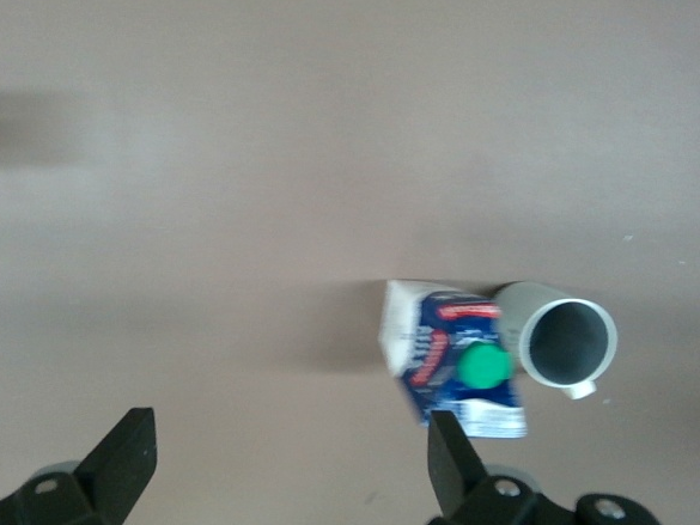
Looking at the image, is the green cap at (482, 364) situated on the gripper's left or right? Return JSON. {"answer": "right"}
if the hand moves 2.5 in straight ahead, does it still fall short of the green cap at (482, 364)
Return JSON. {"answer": true}
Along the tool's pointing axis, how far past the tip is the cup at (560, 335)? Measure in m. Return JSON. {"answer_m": 0.312}
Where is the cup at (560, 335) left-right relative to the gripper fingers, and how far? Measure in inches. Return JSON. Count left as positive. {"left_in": -10.2}
